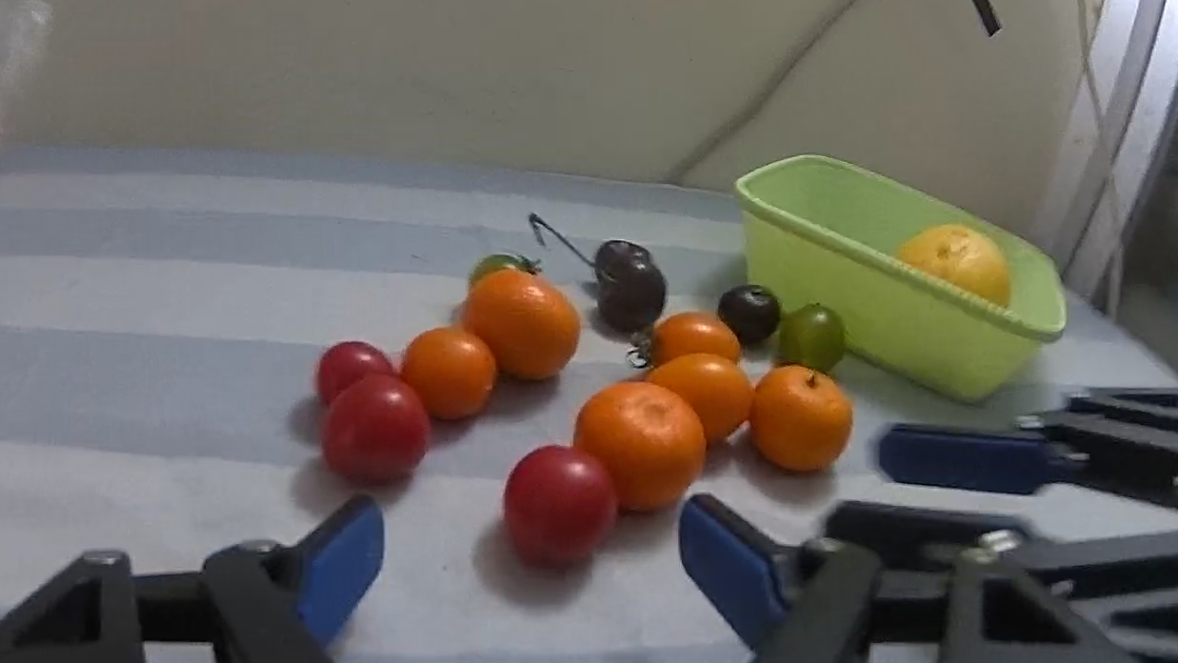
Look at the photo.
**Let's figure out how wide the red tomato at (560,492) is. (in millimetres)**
29 millimetres

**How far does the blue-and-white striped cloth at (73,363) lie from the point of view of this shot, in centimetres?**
20.7 centimetres

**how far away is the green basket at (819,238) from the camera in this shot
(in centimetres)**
28.6 centimetres

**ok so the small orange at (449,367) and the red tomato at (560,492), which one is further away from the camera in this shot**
The small orange

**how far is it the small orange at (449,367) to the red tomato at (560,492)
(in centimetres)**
6.0 centimetres

